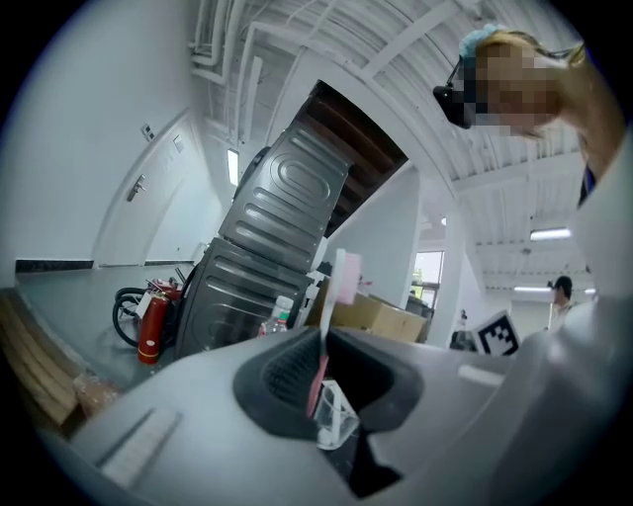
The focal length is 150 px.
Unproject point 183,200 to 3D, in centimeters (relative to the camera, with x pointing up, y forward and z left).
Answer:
(94.1, 200.7, 237.9)

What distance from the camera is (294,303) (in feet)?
2.35

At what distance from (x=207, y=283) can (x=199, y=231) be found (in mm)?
3791

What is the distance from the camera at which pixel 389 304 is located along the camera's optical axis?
1050 mm

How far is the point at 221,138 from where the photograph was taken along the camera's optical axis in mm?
1750

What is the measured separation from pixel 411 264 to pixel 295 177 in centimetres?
114.8

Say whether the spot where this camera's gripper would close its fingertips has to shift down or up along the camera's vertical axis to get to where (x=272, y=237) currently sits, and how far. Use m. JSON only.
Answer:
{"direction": "up", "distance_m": 0.128}

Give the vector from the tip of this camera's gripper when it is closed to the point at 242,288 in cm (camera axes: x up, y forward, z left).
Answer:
(-10.0, 50.0, 34.5)

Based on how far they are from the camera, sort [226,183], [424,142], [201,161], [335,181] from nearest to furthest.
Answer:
[335,181]
[424,142]
[201,161]
[226,183]

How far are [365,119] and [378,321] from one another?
1867 mm

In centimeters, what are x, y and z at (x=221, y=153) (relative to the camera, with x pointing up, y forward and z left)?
(192.0, 224.3, 187.6)

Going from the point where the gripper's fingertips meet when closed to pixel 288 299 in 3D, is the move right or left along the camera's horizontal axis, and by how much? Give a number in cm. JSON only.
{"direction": "left", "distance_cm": 8.4}

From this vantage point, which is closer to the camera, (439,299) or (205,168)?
(439,299)

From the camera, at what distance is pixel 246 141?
1798 mm

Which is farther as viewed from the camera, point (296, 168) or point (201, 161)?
point (201, 161)

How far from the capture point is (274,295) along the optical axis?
2.210ft

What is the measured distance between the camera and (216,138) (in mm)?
1741

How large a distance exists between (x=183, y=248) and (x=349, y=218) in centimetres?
360.8

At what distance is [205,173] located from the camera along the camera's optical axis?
226.6 cm

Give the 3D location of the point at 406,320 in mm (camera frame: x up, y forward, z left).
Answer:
(-366, 702, -477)

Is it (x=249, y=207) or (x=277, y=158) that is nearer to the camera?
(x=249, y=207)

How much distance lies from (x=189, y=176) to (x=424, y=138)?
3.27 meters

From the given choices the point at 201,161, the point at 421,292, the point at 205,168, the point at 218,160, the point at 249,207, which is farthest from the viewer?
the point at 421,292

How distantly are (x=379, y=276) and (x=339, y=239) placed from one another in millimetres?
1018

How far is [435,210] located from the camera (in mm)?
1883

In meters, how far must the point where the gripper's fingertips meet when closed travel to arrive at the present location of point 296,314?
0.68

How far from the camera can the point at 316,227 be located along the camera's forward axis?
2.589 ft
